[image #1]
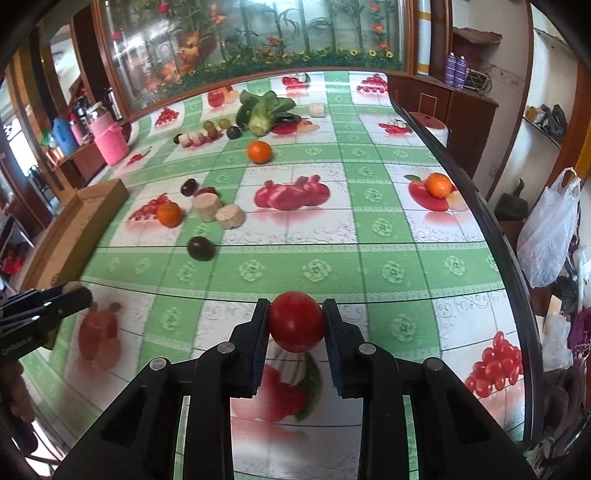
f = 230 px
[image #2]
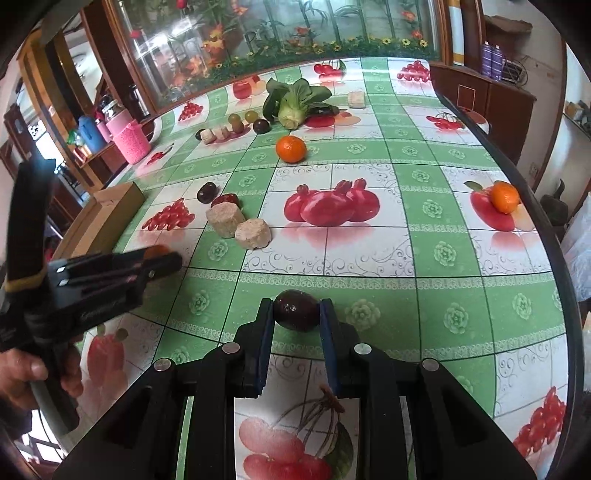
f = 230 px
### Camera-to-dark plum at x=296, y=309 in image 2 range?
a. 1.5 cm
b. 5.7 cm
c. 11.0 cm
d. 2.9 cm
c

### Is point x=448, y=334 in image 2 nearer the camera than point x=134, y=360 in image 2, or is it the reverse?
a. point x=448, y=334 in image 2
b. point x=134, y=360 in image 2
a

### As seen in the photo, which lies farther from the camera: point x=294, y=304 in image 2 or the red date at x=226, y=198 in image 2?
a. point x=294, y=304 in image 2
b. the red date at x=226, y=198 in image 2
b

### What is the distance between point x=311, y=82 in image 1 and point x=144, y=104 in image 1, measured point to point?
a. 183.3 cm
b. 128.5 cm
b

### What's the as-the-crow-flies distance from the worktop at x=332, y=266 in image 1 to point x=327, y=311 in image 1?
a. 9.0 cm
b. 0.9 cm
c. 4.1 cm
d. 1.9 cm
a

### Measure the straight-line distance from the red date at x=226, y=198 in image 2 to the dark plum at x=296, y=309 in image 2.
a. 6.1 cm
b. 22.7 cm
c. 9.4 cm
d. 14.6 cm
d

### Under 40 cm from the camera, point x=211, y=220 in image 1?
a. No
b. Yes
b

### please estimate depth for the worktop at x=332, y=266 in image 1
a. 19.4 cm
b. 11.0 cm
a

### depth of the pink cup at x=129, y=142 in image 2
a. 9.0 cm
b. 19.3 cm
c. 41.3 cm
c

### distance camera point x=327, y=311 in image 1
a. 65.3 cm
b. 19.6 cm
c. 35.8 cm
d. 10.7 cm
d

